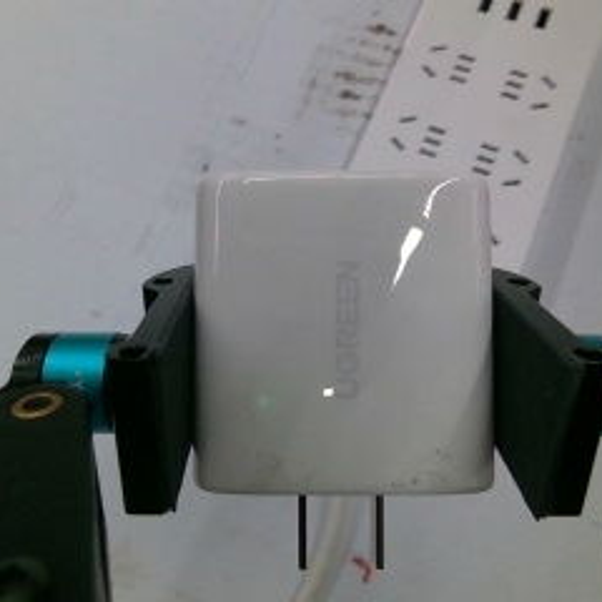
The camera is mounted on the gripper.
If the camera panned left, would the white power strip located at <480, 101>'s distance from the centre of the view grow?
[a] no
[b] yes
[b] yes
Suppose something hits the white power strip located at <480, 101> on the side next to the white USB charger block located at <342, 289>. Does the white power strip located at <480, 101> move left or right in the image?
[a] left
[b] right
[b] right
